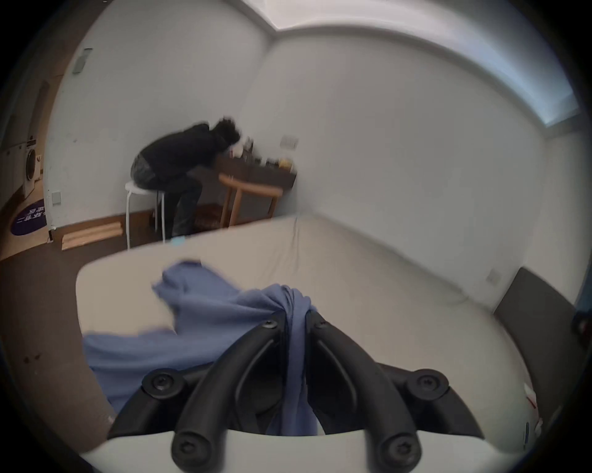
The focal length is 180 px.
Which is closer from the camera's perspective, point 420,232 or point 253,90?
point 420,232

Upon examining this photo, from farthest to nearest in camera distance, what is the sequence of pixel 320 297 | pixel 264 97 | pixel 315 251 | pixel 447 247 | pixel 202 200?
pixel 202 200
pixel 264 97
pixel 447 247
pixel 315 251
pixel 320 297

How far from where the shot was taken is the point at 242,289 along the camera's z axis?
0.411m

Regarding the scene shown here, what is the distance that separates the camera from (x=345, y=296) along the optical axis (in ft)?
1.756

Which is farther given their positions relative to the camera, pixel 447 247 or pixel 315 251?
pixel 447 247

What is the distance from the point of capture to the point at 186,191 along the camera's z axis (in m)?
1.094

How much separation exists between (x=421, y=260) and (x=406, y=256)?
0.449 feet

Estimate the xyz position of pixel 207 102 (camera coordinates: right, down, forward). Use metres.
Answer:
(-0.844, -1.286, 1.202)

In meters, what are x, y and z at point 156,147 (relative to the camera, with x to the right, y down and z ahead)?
(-0.889, -0.569, 0.781)

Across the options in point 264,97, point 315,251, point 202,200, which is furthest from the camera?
point 202,200

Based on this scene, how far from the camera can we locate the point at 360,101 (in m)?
1.081

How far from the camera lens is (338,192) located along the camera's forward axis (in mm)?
1346

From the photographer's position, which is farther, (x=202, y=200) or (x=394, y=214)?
(x=202, y=200)

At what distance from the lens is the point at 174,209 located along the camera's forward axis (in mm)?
1193

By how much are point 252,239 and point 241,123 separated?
64.64 inches

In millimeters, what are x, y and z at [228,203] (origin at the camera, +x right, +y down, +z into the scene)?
(-518, -257, 1264)

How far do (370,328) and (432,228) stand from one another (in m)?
1.077

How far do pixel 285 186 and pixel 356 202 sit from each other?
1.939ft

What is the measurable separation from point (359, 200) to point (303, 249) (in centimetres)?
78.4

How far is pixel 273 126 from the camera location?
4.808 ft

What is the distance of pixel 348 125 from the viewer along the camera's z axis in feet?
3.874

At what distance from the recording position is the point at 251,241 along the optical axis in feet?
2.125

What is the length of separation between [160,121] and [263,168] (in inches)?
41.56
